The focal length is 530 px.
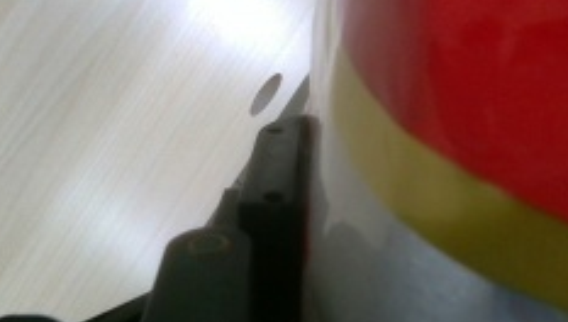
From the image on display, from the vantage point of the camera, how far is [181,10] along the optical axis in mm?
301

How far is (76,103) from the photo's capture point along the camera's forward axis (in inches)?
10.95

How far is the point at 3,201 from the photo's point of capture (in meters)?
0.280

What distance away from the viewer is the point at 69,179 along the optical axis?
32.1 cm

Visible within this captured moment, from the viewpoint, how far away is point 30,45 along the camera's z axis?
0.224 meters

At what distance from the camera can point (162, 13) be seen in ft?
0.947

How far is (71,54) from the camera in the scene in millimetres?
250

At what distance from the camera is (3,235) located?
0.301 metres

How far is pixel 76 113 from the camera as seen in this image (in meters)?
0.285

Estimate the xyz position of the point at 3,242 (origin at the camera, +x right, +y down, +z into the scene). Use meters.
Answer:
(-0.153, 0.044, 0.305)

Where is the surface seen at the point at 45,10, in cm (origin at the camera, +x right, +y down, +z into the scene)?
(-9.7, -6.1, 21.8)

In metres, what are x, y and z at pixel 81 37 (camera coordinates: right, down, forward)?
(-0.093, -0.057, 0.247)
